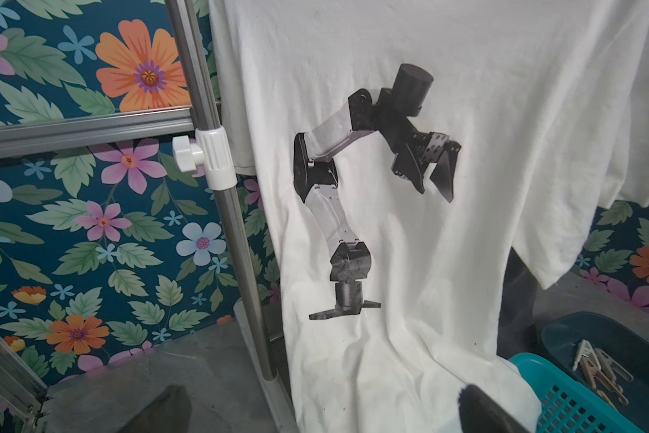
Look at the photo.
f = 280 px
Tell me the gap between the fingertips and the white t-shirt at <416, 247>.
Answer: 13.6 inches
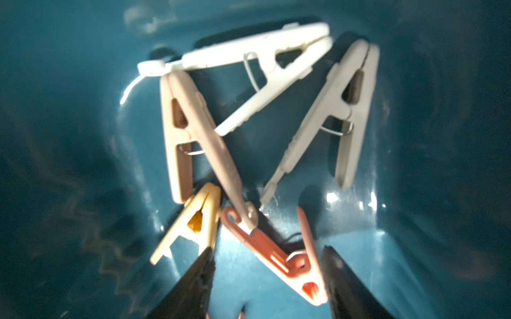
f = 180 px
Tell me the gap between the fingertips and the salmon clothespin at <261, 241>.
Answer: 0.3 inches
